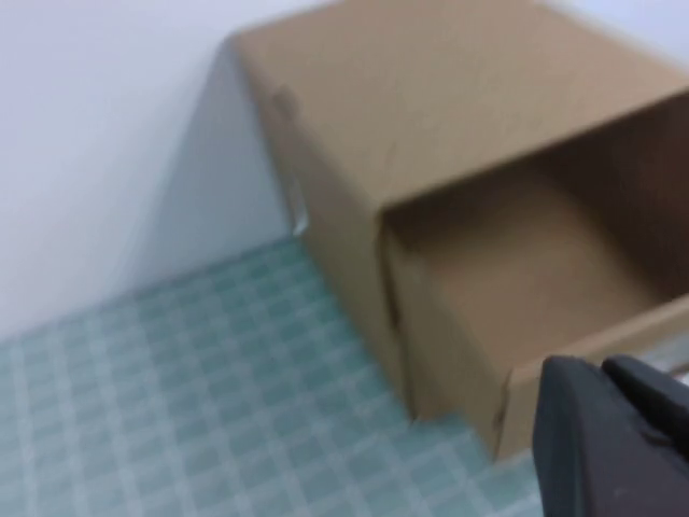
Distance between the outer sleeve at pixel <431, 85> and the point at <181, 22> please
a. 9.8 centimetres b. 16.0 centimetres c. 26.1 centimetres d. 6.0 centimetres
c
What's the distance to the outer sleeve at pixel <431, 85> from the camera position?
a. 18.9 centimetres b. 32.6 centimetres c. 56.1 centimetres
c
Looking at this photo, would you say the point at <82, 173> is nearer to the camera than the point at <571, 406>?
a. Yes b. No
b
